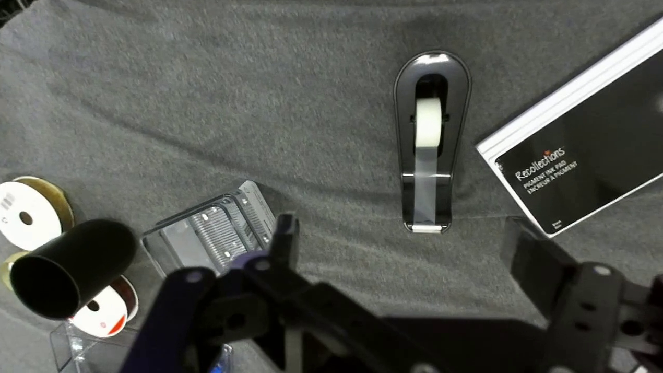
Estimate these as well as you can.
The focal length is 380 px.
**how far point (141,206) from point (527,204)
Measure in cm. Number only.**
44.5

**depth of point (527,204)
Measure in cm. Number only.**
38.8

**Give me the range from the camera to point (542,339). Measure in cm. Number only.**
7.8

